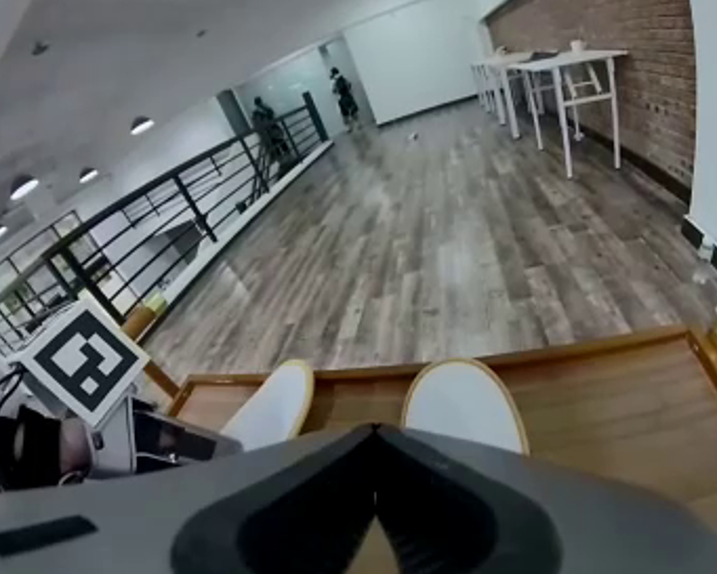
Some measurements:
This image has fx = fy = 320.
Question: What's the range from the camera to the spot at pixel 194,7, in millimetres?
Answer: Roughly 3718 mm.

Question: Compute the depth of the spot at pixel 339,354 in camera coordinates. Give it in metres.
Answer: Looks like 1.399 m.

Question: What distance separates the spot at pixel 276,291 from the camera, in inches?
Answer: I'd estimate 83.1 in.

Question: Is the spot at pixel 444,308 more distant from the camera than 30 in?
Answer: yes

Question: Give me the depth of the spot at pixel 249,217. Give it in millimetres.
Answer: Roughly 3830 mm from the viewpoint.

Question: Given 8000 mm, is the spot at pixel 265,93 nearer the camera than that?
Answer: yes

